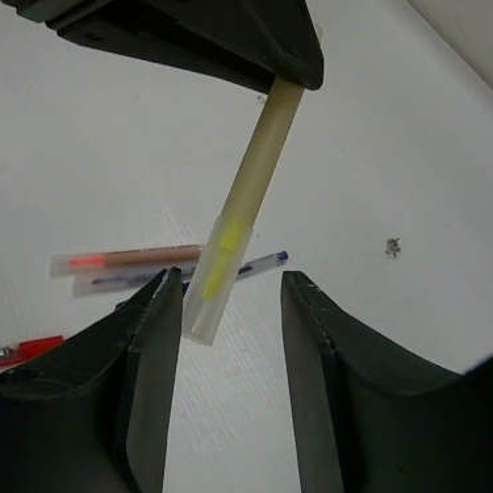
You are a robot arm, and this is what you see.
Q1. How far to go forward till I'm level with the red pen (centimetres)? Return JSON.
A1. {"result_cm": 6.9}

Q2. how much to nudge the hand left or right for the red pen
Use centimetres. Return JSON. Positive means left.
A2. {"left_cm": 15.0}

